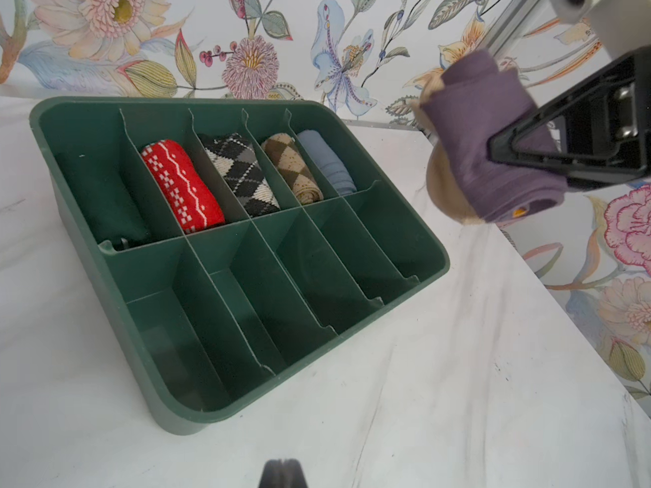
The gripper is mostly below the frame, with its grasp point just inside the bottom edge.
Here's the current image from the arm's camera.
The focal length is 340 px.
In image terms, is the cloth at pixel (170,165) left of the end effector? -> yes
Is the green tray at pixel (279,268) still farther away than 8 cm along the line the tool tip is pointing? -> yes
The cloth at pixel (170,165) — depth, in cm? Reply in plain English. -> From the viewpoint of this photo, the cloth at pixel (170,165) is 28.0 cm away.
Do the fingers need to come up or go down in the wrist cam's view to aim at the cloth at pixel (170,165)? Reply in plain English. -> To line up on the cloth at pixel (170,165), the camera view shows the gripper should go up.
